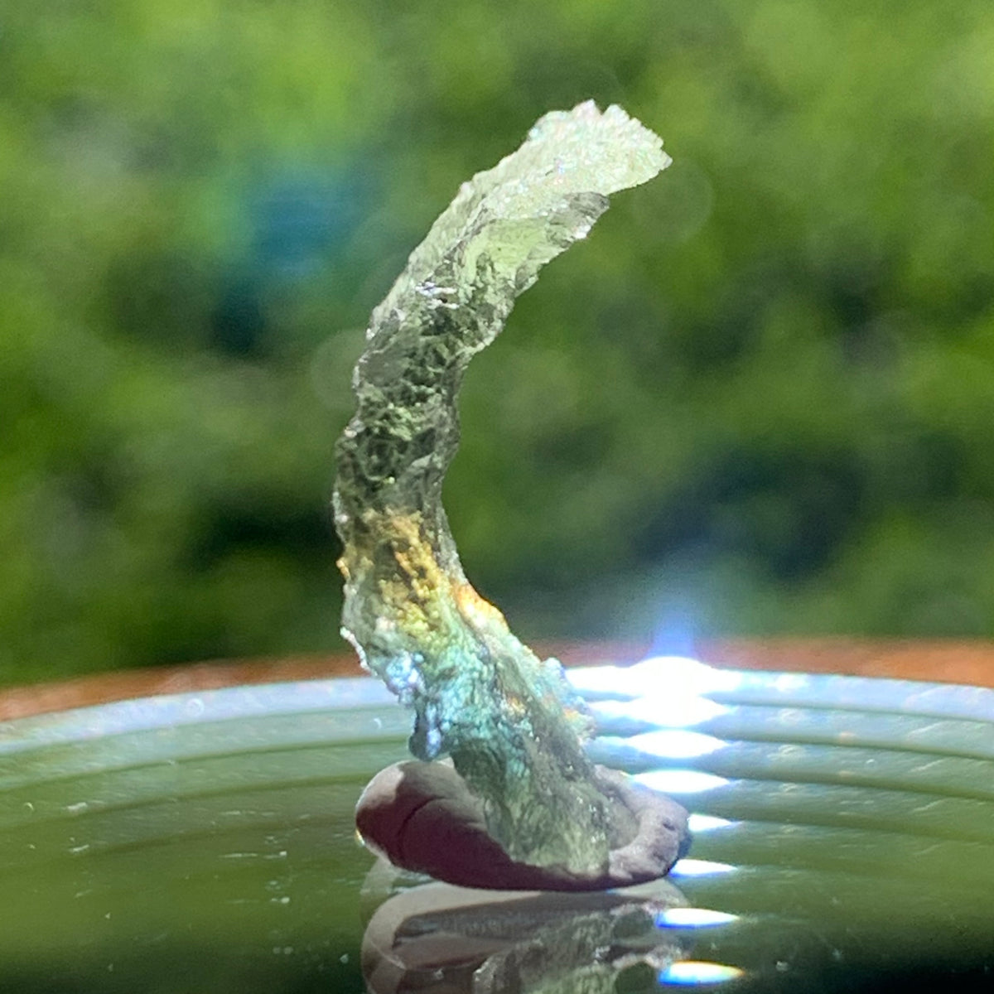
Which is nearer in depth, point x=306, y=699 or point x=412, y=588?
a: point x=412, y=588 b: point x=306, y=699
a
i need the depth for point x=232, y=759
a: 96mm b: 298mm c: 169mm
a
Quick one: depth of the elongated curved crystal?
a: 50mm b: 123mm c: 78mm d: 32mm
c
